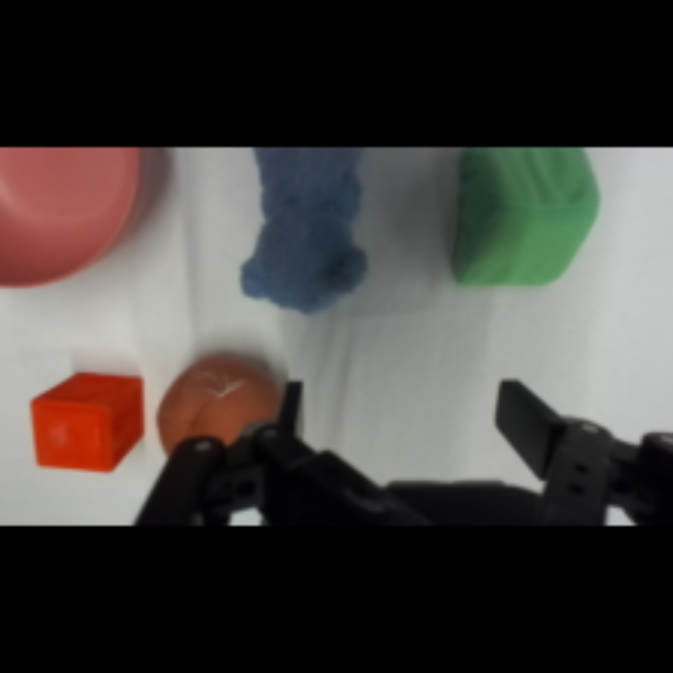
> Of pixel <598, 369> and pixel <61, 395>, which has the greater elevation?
Pixel <61, 395>
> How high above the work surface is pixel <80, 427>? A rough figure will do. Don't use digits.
Four centimetres
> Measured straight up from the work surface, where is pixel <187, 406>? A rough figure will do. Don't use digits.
Five centimetres
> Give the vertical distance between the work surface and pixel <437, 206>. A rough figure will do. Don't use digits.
Zero centimetres
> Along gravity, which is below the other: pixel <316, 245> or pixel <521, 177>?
Pixel <521, 177>
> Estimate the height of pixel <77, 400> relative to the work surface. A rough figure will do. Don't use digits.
Four centimetres
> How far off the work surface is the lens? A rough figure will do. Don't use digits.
Twenty-eight centimetres
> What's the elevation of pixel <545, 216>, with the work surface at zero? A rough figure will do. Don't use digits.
Five centimetres
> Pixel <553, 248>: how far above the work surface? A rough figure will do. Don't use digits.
Five centimetres
